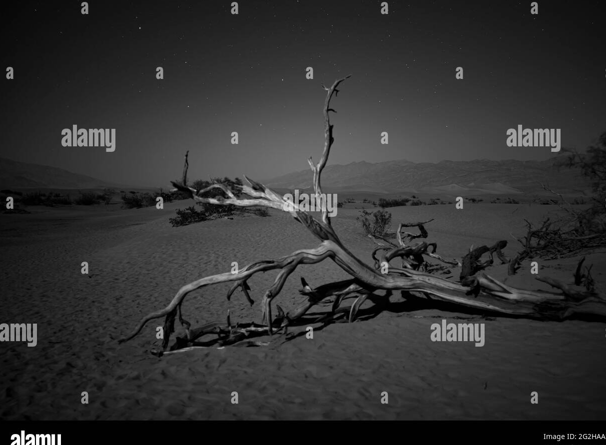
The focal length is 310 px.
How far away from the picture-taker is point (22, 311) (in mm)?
6758

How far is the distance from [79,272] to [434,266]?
1113cm

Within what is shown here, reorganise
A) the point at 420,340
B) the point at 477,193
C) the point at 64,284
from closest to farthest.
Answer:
the point at 420,340 → the point at 64,284 → the point at 477,193

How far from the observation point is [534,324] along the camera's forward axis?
484cm

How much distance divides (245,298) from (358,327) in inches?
149

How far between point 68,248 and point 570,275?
56.6ft

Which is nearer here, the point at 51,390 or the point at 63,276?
the point at 51,390

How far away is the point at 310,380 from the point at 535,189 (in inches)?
3317

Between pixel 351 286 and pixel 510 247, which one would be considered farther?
pixel 510 247

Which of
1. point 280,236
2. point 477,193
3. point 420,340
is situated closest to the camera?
point 420,340

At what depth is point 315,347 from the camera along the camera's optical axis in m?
4.88

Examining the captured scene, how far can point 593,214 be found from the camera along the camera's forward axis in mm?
9602

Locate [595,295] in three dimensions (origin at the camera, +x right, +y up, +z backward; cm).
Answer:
(432, -108, -451)

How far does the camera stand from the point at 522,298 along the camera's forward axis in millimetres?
4774

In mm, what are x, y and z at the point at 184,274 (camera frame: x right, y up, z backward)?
(-3622, -1613, -9676)

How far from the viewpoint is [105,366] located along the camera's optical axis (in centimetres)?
457

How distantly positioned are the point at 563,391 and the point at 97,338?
6771 mm

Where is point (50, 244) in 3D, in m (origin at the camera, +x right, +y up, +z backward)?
(-11.16, -1.00, -14.12)

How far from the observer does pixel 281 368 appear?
4.29 metres

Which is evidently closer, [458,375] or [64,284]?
[458,375]

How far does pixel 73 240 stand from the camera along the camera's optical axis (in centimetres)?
1549

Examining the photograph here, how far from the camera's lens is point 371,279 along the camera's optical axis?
507 cm

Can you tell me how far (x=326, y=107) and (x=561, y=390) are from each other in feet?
14.7
